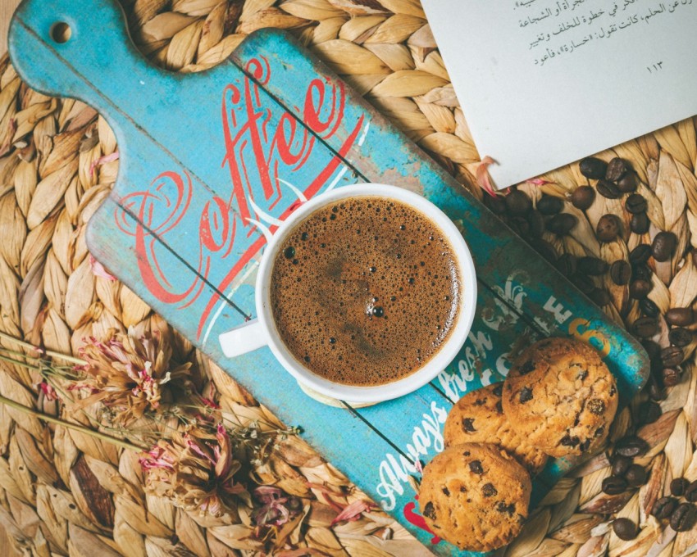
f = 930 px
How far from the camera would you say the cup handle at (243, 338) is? about 340 millimetres
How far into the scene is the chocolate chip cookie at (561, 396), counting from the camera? about 347 millimetres
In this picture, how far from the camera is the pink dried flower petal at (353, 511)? about 390 millimetres
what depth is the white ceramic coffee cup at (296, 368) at about 340 millimetres
